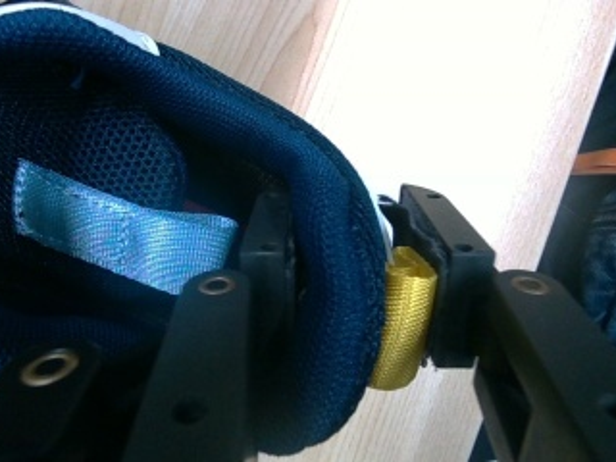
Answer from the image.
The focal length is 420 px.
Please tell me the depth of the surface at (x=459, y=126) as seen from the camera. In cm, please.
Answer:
Approx. 16.6 centimetres
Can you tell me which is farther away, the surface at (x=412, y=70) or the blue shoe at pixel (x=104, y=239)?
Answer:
The surface at (x=412, y=70)
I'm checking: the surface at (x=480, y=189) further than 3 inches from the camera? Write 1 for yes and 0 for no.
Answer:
1
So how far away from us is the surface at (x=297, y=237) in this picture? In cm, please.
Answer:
Approx. 8.9 centimetres
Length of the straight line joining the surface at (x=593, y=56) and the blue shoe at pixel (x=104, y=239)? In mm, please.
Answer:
Approx. 198 millimetres
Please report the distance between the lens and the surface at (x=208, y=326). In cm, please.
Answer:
Approx. 6.7 centimetres
